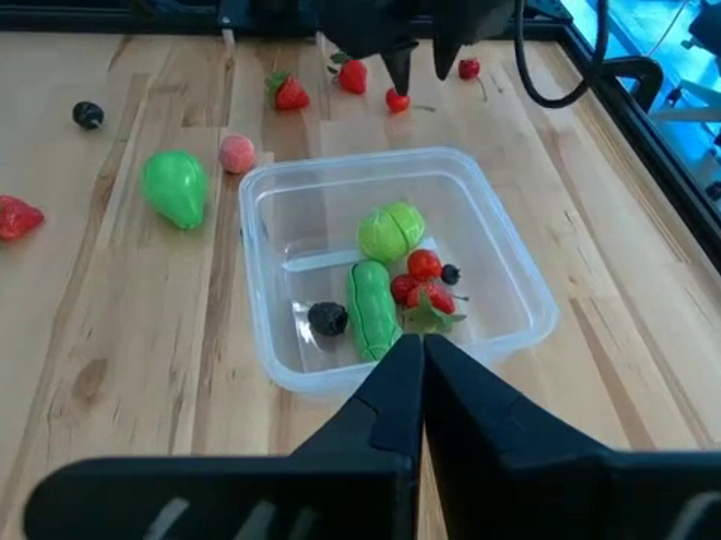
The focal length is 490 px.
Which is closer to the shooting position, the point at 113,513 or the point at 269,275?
the point at 113,513

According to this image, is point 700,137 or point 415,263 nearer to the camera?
point 415,263

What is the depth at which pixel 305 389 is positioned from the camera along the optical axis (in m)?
0.250

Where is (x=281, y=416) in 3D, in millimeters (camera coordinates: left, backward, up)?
(48, -302, -90)

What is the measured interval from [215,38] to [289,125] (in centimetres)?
19.1

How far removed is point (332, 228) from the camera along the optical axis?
389 mm

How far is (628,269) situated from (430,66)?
327 mm

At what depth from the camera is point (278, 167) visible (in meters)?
0.342

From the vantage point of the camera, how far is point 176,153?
38.0 centimetres

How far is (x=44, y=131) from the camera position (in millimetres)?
456

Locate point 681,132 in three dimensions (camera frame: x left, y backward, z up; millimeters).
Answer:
(-1428, -2102, 611)

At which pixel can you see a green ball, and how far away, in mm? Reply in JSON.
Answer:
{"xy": [391, 233], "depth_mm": 355}

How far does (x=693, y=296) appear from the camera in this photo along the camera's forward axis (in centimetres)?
37.9

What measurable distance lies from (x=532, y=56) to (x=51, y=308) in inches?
22.92

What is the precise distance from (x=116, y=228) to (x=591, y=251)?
38.5cm

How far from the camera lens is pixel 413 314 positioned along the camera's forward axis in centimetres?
34.2

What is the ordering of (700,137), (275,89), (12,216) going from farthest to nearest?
1. (700,137)
2. (275,89)
3. (12,216)

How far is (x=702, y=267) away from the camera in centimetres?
39.7
